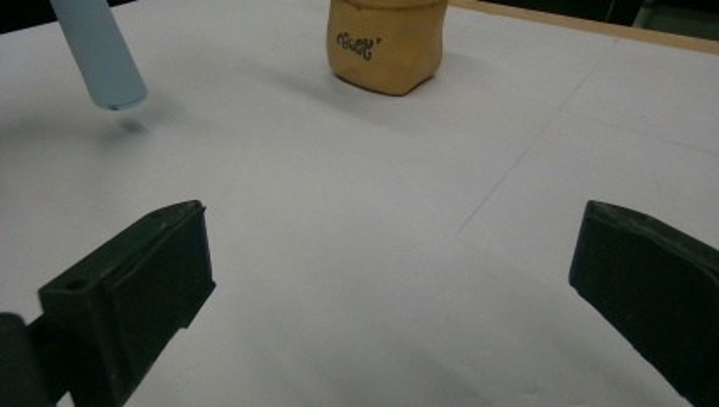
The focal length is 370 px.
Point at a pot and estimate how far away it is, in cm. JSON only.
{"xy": [385, 43], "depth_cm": 23.3}
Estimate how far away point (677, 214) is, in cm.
16.8
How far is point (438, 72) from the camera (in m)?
0.284
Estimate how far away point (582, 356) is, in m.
0.125
